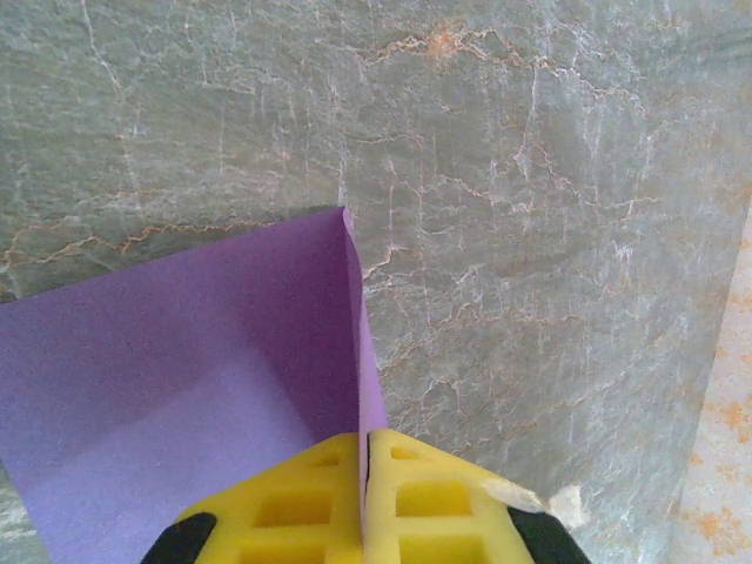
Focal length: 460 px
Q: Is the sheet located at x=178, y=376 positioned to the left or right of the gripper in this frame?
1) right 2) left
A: 2) left
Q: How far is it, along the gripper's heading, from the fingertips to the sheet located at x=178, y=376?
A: 1.8 cm
